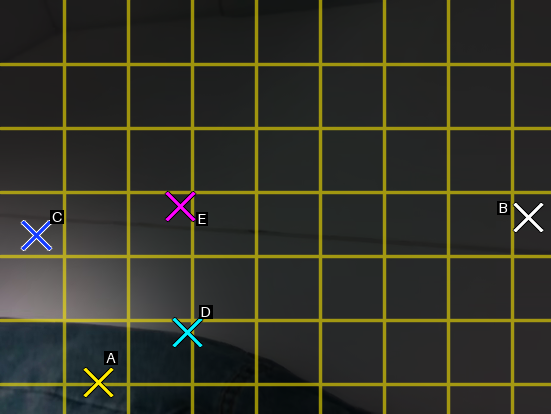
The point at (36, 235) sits 48.1 cm from the camera.
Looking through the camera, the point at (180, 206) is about 47.4 cm away.
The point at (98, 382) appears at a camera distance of 30.7 cm.
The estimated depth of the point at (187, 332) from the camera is 34.5 cm.
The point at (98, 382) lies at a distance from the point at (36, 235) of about 22.3 cm.
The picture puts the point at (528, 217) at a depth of 37.2 cm.
